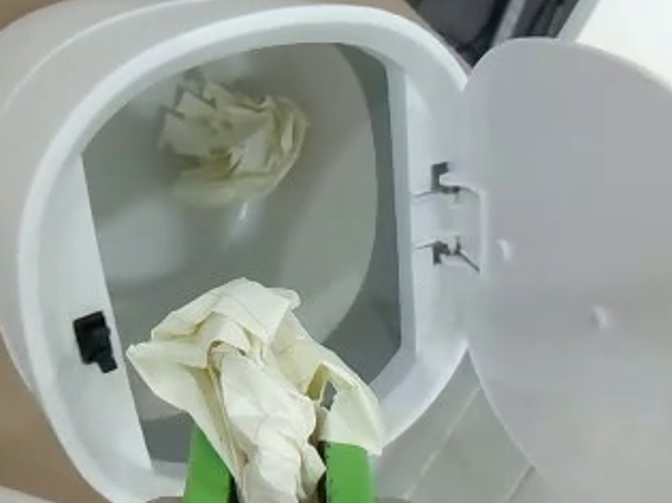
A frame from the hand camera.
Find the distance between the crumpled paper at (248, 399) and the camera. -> About 12.6 cm
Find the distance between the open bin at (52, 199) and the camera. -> About 15.2 cm
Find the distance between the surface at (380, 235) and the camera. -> About 25.7 cm
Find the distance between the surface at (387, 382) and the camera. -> About 23.4 cm
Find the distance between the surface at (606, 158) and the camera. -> About 15.0 cm
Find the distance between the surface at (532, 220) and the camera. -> About 18.3 cm
